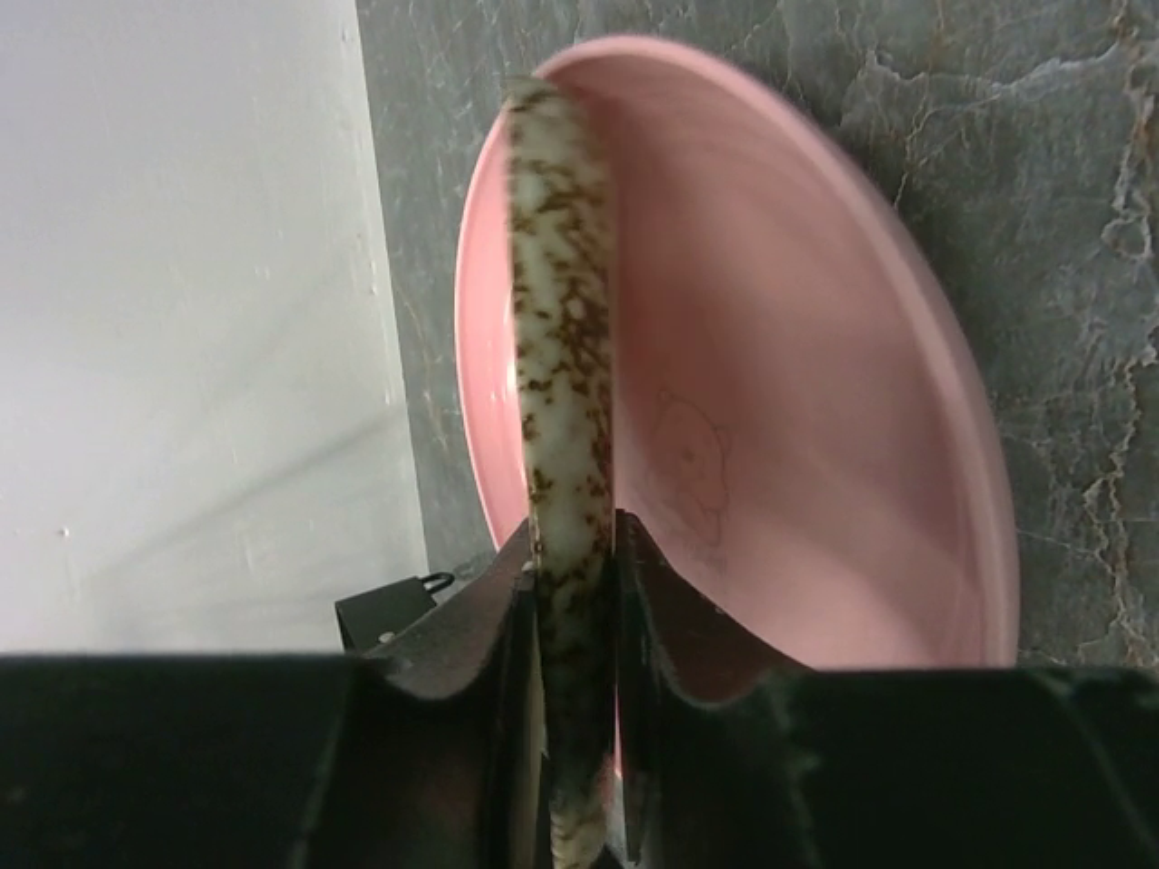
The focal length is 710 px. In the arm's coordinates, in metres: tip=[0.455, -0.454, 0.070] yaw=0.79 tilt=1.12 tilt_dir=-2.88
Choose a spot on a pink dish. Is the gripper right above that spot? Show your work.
Pink dish: at (810, 469)
Going straight down, the gripper lands at: (752, 476)
Error right in the picture ~ 0.016 m
Error up in the picture ~ 0.008 m
Picture right, in the arm's axes = (cos(yaw), sin(yaw)) = (cos(0.79), sin(0.79)) = (0.704, 0.710)
Picture up, in the arm's axes = (-sin(yaw), cos(yaw)) = (-0.710, 0.704)
Move = error right * picture right + error up * picture up = 0.016 * (0.704, 0.710) + 0.008 * (-0.710, 0.704) = (0.006, 0.017) m
Goal = tip + move = (0.455, -0.454) + (0.006, 0.017) = (0.461, -0.437) m
Distance to move = sqrt(0.006**2 + 0.017**2) = 0.018 m
Lined up (within 0.02 m)? 0.018 < 0.02, so yes
